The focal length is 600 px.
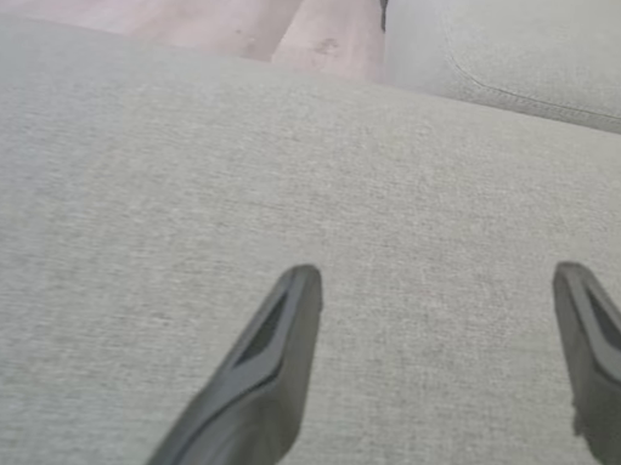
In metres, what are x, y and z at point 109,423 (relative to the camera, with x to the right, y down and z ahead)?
(-0.052, 0.051, 0.170)

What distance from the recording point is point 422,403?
0.179m

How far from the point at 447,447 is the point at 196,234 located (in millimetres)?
121

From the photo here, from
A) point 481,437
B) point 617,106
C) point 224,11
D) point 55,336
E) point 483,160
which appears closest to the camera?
point 481,437

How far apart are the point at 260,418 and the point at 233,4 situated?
5.930 ft

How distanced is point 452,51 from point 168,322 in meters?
0.538

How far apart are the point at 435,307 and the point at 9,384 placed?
131 mm

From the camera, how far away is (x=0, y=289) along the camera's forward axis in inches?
8.05

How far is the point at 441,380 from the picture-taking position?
186 mm

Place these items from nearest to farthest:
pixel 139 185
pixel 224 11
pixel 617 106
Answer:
1. pixel 139 185
2. pixel 617 106
3. pixel 224 11

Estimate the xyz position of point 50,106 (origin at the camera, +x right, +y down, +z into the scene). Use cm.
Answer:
(-12.0, -6.0, 30.8)

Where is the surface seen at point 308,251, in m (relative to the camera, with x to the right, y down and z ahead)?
(0.000, 0.007, 0.231)

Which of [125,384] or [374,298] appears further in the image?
[374,298]

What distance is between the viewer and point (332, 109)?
0.344 m

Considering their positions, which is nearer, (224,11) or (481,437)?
(481,437)

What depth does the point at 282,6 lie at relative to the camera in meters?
1.807

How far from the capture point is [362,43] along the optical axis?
165.0 centimetres

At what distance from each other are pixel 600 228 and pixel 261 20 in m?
1.553

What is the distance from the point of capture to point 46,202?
0.794ft

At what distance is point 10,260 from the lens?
0.216 meters

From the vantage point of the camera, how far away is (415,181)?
11.12 inches

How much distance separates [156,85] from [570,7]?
0.648 m
